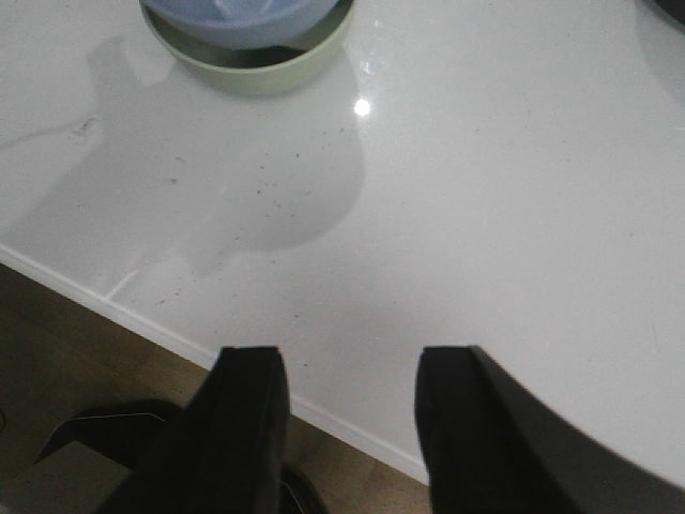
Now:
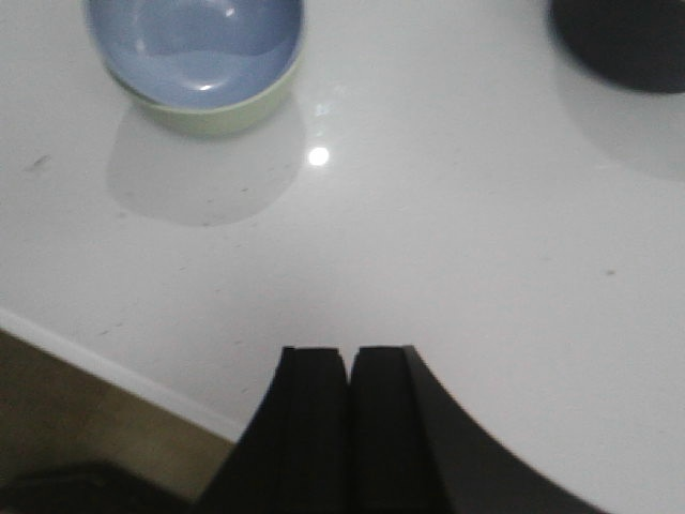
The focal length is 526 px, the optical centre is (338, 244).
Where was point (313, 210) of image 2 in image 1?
[367, 176]
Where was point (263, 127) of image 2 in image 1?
[315, 86]
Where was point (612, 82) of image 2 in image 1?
out of view
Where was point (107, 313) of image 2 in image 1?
[164, 281]
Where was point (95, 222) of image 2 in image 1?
[149, 188]
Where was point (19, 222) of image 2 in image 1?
[75, 188]
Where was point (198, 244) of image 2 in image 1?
[251, 212]
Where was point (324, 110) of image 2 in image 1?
[380, 66]
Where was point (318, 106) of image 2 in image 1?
[373, 61]
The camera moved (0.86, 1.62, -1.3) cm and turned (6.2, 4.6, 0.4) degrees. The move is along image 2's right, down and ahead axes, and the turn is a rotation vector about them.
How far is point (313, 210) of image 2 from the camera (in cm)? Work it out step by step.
Same point in image 1: (367, 176)
Lens distortion: small
Corrected for the turn = (367, 176) rotated by (-6.2, -4.6, -0.4) degrees = (324, 233)
Shift in y = 233 - 210 = 23 px
Pixels from centre = 233 - 244 = -11 px
Depth = (focal length · move down - pixels from centre · move ahead) / shift = (526 · 1.62 - (-11) · (-1.3)) / 23 = (852.12 - 14.3) / 23 = 837.82 / 23 = 36.4 cm
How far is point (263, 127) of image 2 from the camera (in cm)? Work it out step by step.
Same point in image 1: (315, 86)
Lens distortion: small
Corrected for the turn = (315, 86) rotated by (-6.2, -4.6, -0.4) degrees = (273, 146)
Shift in y = 146 - 127 = 19 px
Pixels from centre = 146 - 244 = -98 px
Depth = (focal length · move down - pixels from centre · move ahead) / shift = (526 · 1.62 - (-98) · (-1.3)) / 19 = (852.12 - 127.4) / 19 = 724.72 / 19 = 38.1 cm
